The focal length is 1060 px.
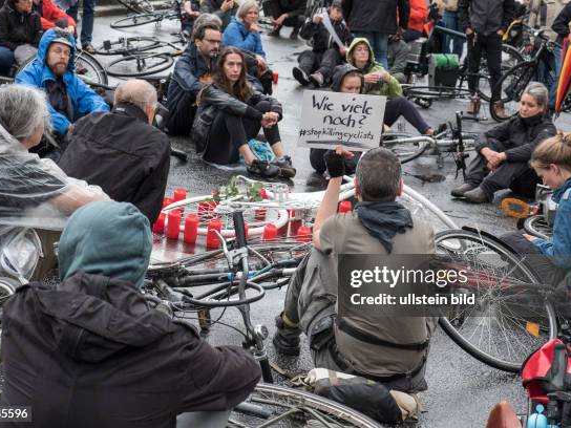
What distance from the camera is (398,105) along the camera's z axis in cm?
1071

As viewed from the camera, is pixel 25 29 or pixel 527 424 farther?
pixel 25 29

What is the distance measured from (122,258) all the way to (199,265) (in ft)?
9.55

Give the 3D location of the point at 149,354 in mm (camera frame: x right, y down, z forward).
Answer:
(-444, 457, 3455)

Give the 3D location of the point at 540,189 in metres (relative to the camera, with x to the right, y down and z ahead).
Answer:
(2.11, -0.20, 8.80)

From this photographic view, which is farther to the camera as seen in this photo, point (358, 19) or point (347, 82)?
point (358, 19)

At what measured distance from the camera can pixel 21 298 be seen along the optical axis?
139 inches

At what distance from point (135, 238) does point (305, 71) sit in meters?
10.5

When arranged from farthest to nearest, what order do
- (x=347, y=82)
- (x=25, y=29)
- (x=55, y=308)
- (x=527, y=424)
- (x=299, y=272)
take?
(x=25, y=29), (x=347, y=82), (x=299, y=272), (x=527, y=424), (x=55, y=308)

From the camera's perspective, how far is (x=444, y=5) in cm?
1656

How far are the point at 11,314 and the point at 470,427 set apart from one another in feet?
10.1

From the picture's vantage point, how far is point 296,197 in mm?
7918

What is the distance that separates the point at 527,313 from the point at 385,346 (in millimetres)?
1593

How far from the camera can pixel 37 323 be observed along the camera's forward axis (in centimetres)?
345

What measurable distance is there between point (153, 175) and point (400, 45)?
329 inches

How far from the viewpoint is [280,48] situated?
683 inches

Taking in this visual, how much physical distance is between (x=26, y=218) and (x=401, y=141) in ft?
16.3

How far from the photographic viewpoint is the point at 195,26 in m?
10.7

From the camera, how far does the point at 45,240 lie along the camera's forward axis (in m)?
6.32

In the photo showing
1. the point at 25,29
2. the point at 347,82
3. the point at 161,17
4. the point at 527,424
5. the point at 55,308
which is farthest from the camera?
the point at 161,17

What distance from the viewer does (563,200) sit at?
6.77m

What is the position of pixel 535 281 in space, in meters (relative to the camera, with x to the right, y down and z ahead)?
(1.56, 0.42, 6.61)

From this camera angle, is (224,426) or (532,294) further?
(532,294)
